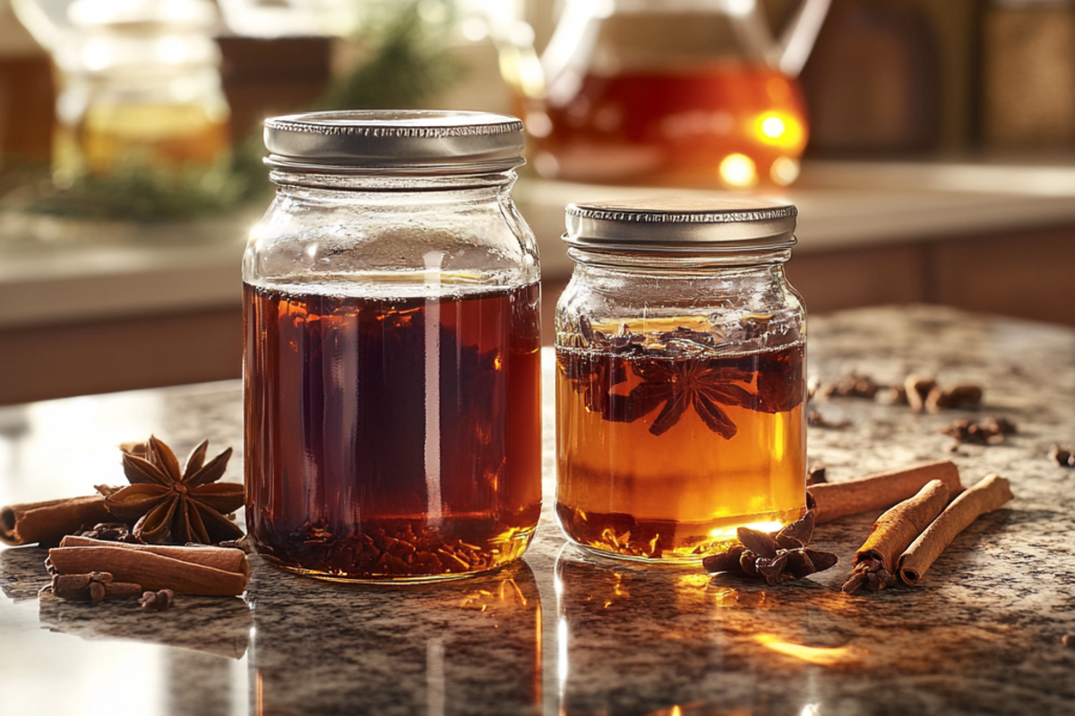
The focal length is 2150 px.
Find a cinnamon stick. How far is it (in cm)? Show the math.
Location: (156, 566)
Edge pixels: (48, 556), (246, 575)
Size in the image = sqrt((246 - 48)^2 + (575 - 556)^2) = 199 px
Actual size ≈ 5.3 cm
Depth = focal length * actual size / size in the image = 2150 * 5.3 / 199 = 57.3 cm
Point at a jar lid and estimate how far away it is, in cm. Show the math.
Location: (393, 141)
Edge pixels: (264, 140), (522, 141)
Size in the image = sqrt((522 - 264)^2 + (141 - 140)^2) = 258 px
Actual size ≈ 6.7 cm
Depth = focal length * actual size / size in the image = 2150 * 6.7 / 258 = 55.8 cm
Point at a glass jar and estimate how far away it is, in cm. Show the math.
Location: (391, 349)
Edge pixels: (391, 581), (394, 114)
Size in the image = sqrt((394 - 391)^2 + (581 - 114)^2) = 467 px
Actual size ≈ 12.4 cm
Depth = focal length * actual size / size in the image = 2150 * 12.4 / 467 = 57.1 cm
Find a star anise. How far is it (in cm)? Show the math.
Location: (176, 496)
Edge pixels: (106, 495), (236, 509)
Size in the image = sqrt((236 - 106)^2 + (509 - 495)^2) = 131 px
Actual size ≈ 3.8 cm
Depth = focal length * actual size / size in the image = 2150 * 3.8 / 131 = 62.4 cm
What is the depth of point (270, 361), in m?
0.579
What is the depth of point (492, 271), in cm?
57.9
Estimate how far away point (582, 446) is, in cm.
59.1
